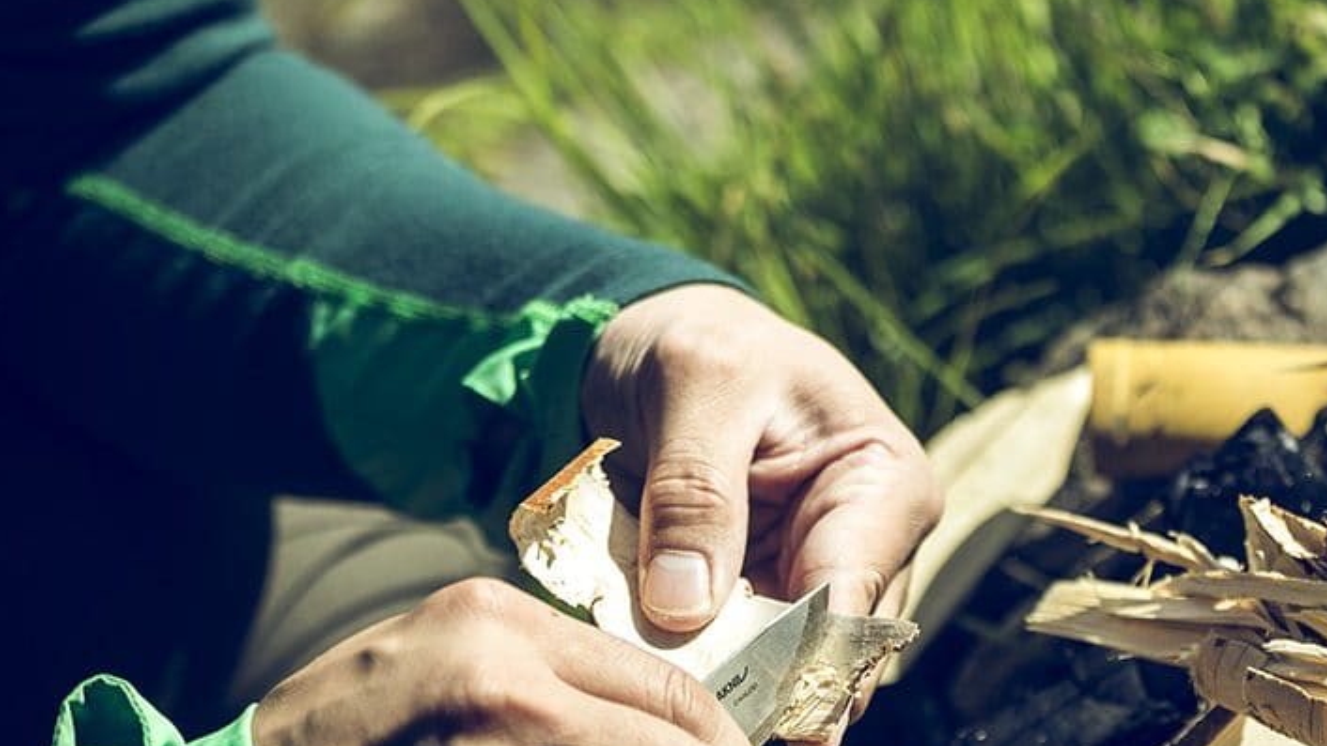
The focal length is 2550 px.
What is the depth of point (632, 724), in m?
0.59
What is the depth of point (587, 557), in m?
0.68
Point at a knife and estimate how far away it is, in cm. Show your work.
Position in the image: (769, 666)
Edge pixels: (735, 722), (824, 585)
Span in the image = √((824 - 735)² + (722 - 585)²) = 163 px
Physical span ≈ 4.2 cm
Depth = focal length · physical span / span in the image = 2550 · 4.2 / 163 = 65.7 cm
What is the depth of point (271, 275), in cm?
82.7
